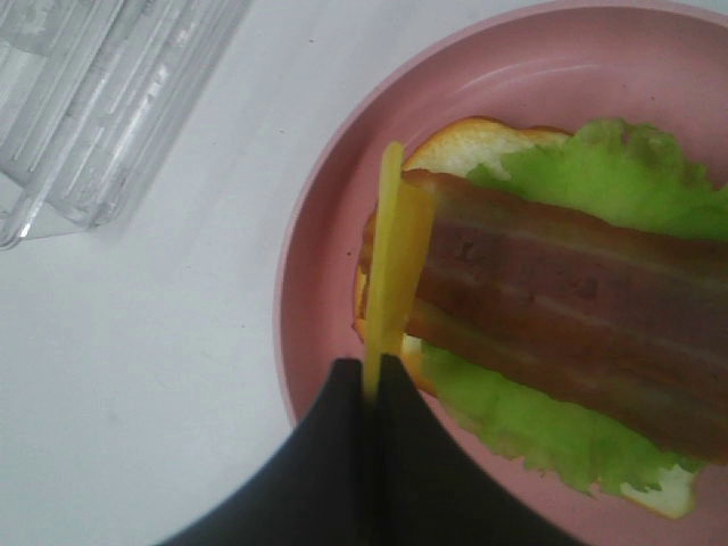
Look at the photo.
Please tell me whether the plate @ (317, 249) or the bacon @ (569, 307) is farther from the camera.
The plate.
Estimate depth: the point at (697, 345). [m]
0.175 m.
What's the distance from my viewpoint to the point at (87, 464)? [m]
0.258 m.
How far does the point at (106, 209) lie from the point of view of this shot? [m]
0.255 m.
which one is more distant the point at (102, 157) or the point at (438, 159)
The point at (102, 157).
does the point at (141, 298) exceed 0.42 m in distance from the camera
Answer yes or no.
No.
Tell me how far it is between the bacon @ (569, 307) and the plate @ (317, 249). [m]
0.092 m.
